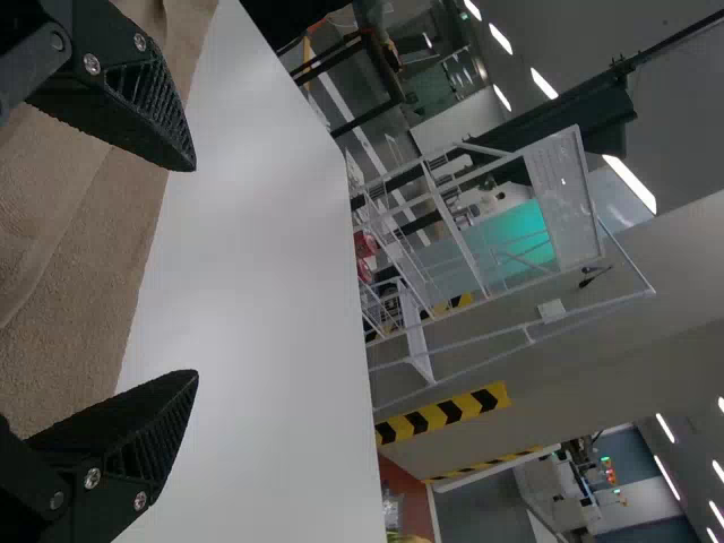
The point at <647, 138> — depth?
About 504.2 cm
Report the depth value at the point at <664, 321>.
About 200.9 cm
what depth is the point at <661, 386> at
About 226.9 cm
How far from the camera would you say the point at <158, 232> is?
About 39.2 cm
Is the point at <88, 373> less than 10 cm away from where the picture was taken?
No
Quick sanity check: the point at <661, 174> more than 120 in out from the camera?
Yes
